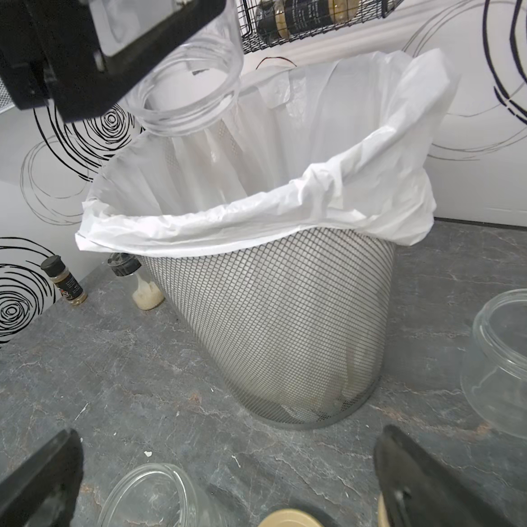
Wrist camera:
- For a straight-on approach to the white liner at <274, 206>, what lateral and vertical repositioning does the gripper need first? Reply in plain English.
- Just 2.0 cm right and 4.8 cm up.
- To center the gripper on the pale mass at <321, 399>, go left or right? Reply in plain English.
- Pretty sure it's right.
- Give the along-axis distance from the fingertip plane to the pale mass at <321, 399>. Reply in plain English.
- Roughly 15.4 cm.
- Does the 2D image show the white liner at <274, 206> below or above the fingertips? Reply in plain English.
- In the 2D image, the white liner at <274, 206> is above the fingertips.
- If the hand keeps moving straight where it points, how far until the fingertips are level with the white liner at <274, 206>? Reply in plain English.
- Roughly 7.9 cm.
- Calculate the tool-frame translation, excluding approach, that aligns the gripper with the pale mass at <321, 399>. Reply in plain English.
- Move 9.0 cm right and 15.5 cm down.
